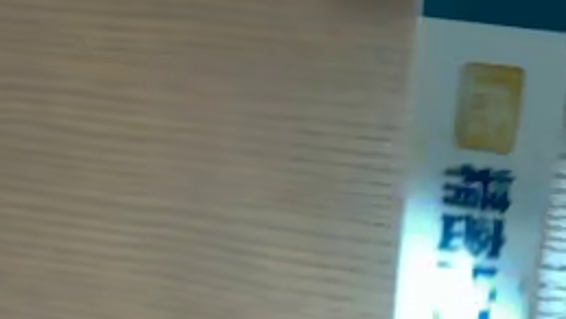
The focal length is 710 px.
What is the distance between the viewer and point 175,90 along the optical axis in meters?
0.203

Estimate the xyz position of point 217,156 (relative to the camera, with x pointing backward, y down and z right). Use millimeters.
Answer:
(-204, -1, -17)

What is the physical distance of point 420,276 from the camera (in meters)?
0.101

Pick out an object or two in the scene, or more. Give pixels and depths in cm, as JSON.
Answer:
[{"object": "small blue-and-white box", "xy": [490, 173], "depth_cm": 9.3}]

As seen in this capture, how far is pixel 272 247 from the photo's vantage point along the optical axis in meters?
0.207

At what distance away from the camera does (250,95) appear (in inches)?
7.63

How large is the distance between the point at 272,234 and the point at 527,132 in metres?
0.123

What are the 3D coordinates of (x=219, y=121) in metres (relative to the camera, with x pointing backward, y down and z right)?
(-0.200, -0.010, -0.016)

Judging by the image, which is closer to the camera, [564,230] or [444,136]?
[444,136]

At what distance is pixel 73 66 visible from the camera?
0.214m

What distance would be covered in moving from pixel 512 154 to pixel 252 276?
5.21 inches

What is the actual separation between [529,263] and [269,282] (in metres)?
0.123

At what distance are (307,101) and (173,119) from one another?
4.0 cm

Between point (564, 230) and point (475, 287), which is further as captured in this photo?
point (564, 230)

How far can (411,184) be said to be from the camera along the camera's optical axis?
9.7cm

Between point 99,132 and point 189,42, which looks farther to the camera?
point 99,132

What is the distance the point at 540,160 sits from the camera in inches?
3.55

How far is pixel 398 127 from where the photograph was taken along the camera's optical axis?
180 millimetres
